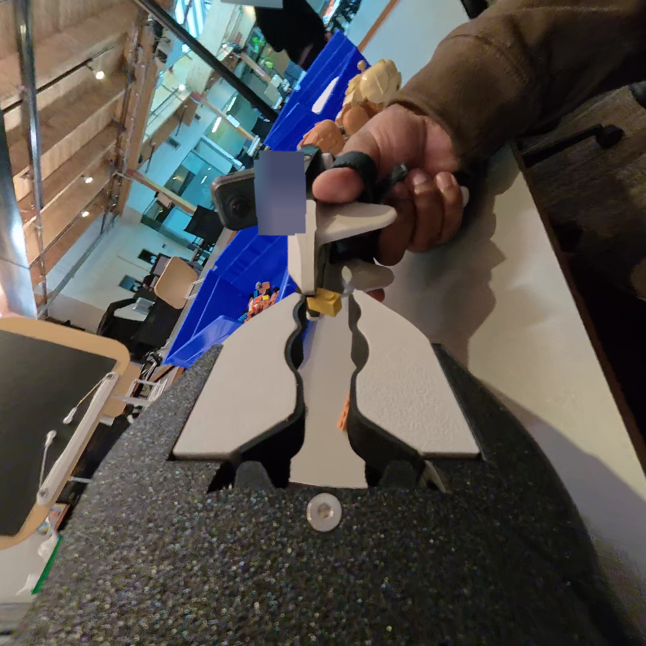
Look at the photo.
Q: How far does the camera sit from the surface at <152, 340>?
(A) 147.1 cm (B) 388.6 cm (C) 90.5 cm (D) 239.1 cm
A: (D)
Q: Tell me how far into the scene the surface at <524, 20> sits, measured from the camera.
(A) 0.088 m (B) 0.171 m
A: (B)
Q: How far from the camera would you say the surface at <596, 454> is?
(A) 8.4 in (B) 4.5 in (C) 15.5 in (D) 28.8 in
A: (B)
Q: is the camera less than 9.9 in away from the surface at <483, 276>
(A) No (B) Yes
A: (B)
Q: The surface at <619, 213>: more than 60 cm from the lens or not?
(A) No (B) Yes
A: (B)
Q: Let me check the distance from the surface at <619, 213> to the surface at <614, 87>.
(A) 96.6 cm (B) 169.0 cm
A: (A)
